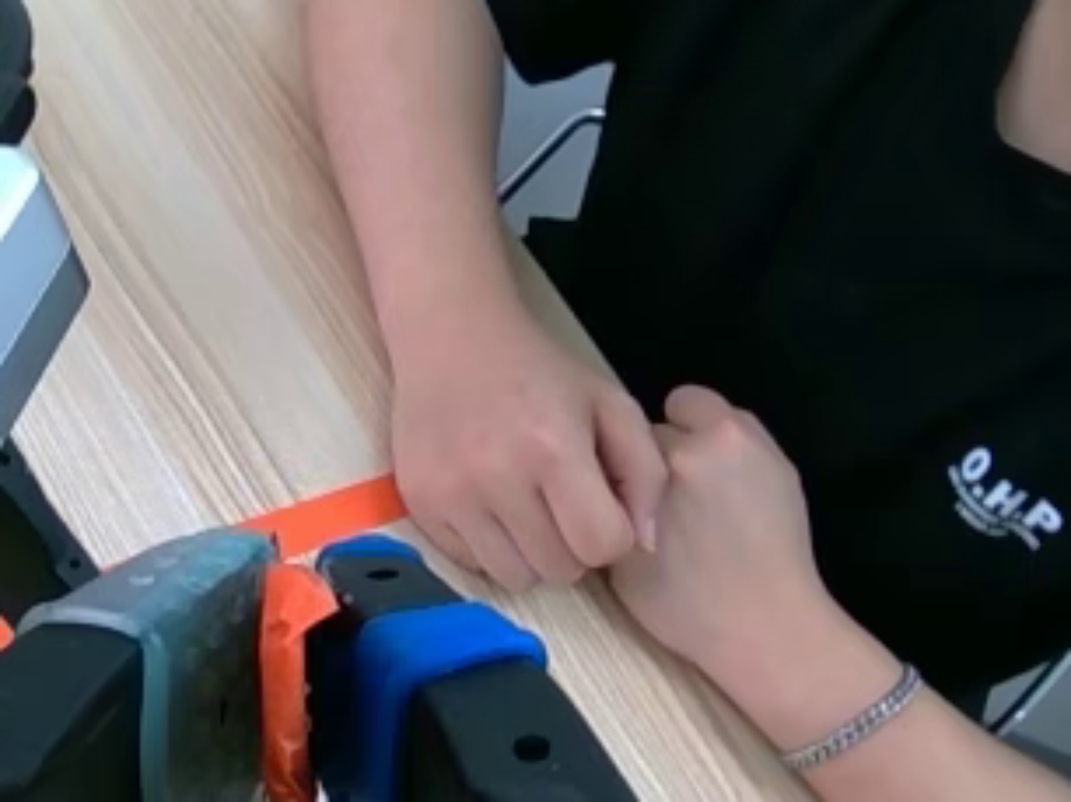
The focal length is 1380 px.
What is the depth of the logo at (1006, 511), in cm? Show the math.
Real size ≈ 4.8 cm
Opposite edges: (954, 466), (1041, 542)
Size in pixels = sqrt((1041 - 954)^2 + (542 - 466)^2) = 116 px
Depth = focal length * real size / size in pixels = 1380 * 4.8 / 116 = 57.1 cm
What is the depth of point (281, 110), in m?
0.63
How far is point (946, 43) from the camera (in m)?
0.54
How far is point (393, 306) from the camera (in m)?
0.57
